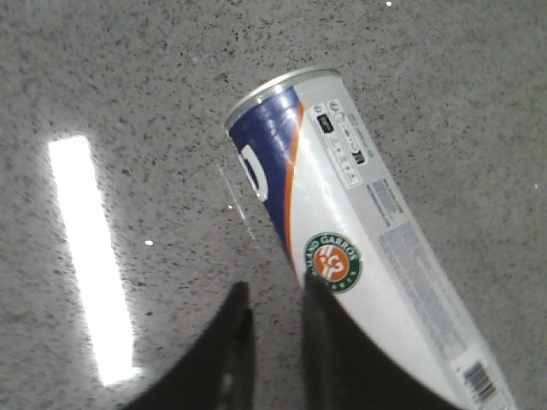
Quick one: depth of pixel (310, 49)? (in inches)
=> 12.0 inches
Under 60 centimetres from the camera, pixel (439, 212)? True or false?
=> true
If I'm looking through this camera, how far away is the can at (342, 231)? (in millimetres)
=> 193 millimetres
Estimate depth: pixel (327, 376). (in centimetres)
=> 7.2 centimetres
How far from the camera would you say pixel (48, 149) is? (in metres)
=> 0.252 metres
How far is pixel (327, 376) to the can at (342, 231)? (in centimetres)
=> 12.4 centimetres
